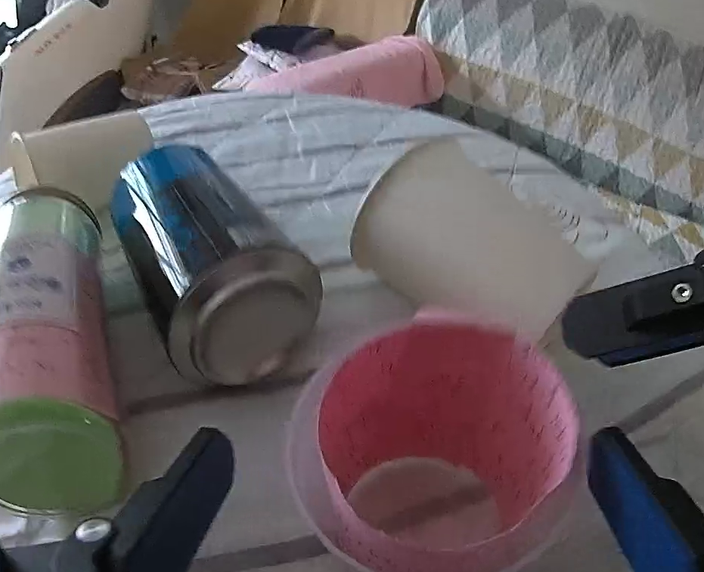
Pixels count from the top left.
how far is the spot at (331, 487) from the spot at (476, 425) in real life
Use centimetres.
About 6.2 centimetres.

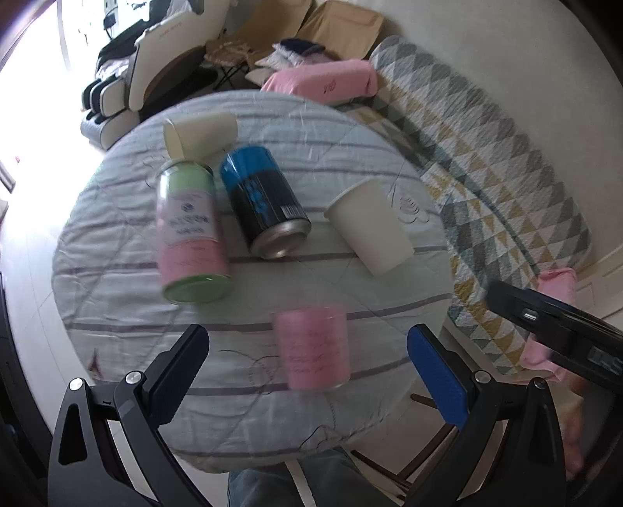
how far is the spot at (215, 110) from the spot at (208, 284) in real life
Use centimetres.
About 32.2 centimetres.

